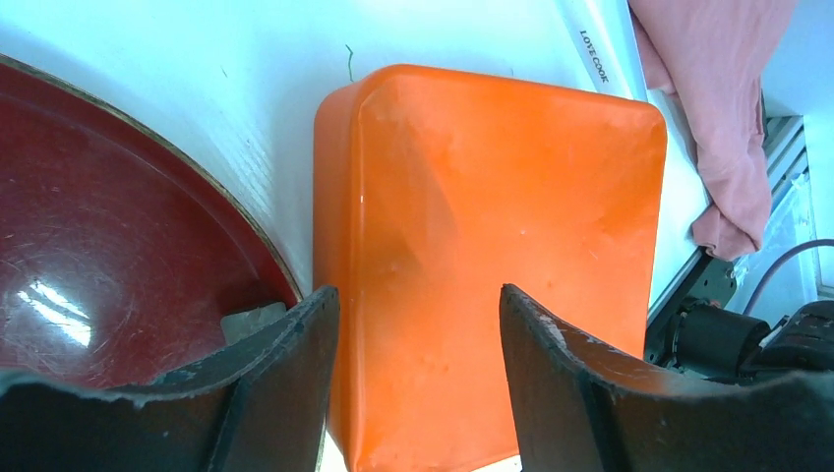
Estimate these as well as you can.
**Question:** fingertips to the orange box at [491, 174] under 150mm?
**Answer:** Yes

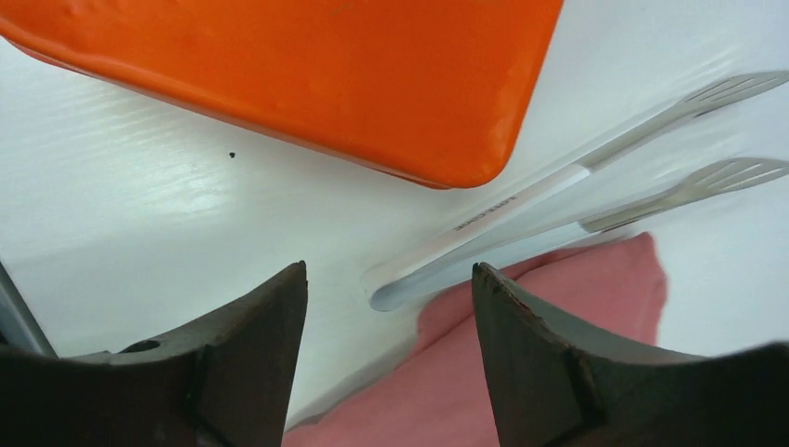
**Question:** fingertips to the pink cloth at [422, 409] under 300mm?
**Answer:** Yes

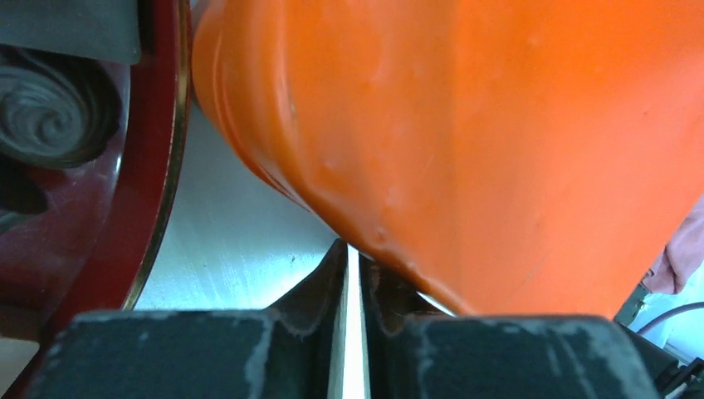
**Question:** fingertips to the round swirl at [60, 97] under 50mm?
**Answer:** No

